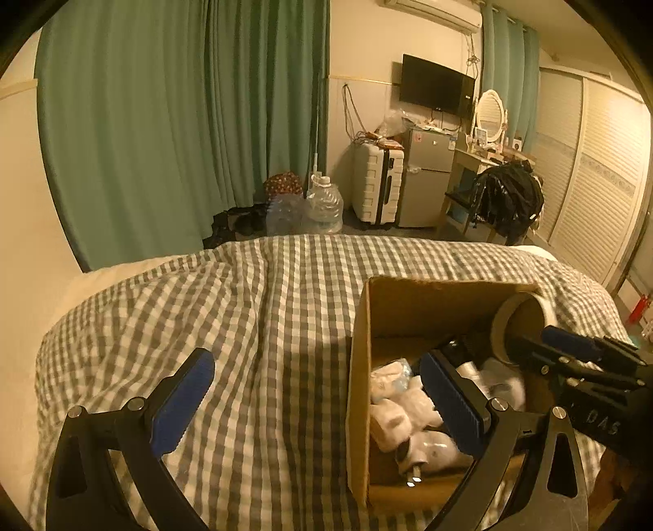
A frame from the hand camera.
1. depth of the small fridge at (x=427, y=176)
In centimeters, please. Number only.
160.4
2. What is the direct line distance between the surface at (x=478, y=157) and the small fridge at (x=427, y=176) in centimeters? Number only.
51.5
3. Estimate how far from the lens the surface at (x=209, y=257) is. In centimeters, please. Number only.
39.9
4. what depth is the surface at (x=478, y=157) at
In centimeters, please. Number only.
150.3
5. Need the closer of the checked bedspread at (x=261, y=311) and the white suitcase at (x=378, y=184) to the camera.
checked bedspread
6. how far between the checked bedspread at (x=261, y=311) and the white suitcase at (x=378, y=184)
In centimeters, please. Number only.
154.9
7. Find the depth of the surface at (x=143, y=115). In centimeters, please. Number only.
68.1
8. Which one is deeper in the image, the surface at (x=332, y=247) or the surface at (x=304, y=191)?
surface at (x=304, y=191)
